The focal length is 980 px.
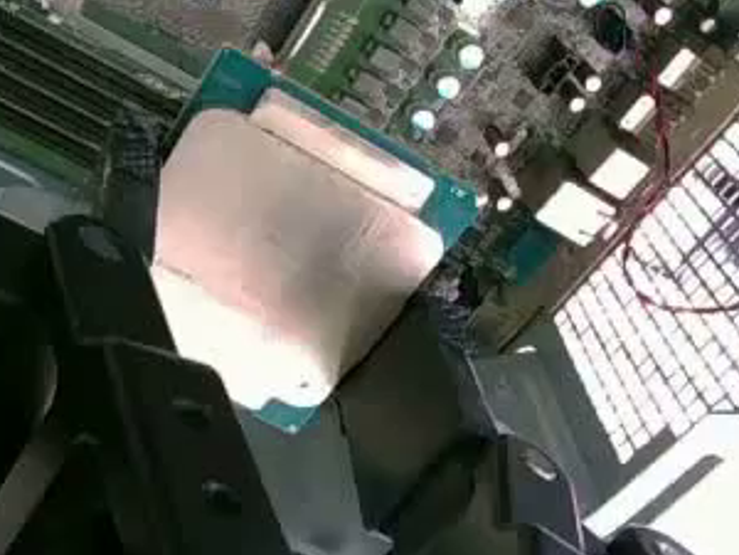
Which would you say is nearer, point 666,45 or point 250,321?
point 250,321

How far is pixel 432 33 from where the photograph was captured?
0.335m

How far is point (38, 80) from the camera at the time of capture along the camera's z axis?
1.054 feet

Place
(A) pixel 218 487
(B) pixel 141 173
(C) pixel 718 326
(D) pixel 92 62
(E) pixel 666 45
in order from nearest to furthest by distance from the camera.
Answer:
1. (A) pixel 218 487
2. (B) pixel 141 173
3. (C) pixel 718 326
4. (D) pixel 92 62
5. (E) pixel 666 45

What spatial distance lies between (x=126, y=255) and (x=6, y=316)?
0.016 metres

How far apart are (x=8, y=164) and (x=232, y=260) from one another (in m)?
0.219

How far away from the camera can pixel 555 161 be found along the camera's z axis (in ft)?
1.171

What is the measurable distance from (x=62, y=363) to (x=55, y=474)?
0.011m

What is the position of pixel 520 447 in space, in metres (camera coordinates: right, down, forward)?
(0.018, 0.021, 0.125)

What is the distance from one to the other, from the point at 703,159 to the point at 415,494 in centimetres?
23.0

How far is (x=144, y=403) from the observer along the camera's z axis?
8.1 cm

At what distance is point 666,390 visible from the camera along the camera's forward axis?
29.7 cm

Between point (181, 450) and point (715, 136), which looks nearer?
point (181, 450)

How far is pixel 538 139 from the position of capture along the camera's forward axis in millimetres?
361

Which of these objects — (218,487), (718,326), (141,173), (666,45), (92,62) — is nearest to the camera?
(218,487)

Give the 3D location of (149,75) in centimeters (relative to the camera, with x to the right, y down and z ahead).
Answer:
(-7.5, -6.9, 32.8)

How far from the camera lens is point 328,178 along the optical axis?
0.140 m

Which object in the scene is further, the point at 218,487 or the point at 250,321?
the point at 250,321

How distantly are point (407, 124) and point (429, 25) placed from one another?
0.036 m

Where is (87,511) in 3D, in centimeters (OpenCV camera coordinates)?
(-2.3, 1.9, 7.8)

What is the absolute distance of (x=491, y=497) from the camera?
116 millimetres

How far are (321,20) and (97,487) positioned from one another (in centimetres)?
26.5

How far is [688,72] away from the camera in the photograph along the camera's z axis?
1.113 ft
